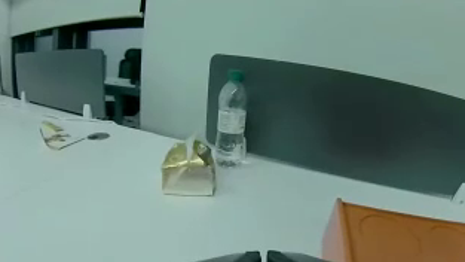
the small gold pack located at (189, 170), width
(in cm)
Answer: Approx. 9.1 centimetres
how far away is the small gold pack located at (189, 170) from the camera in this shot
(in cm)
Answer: Approx. 38.0 centimetres
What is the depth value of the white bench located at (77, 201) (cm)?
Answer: Approx. 31.4 centimetres
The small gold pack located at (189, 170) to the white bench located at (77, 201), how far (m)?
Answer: Approx. 0.204 metres
